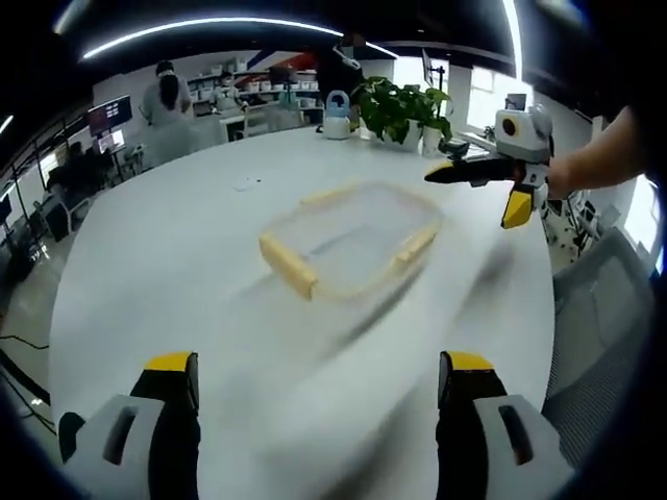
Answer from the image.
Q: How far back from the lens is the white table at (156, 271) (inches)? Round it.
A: 9
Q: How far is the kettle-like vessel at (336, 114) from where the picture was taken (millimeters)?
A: 770
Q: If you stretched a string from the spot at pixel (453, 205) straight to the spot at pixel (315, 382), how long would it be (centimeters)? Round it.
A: 41
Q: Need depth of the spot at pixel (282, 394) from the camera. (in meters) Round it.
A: 0.14
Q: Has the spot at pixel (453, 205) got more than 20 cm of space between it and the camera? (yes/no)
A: Yes.
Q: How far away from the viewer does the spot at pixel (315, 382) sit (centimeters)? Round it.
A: 15
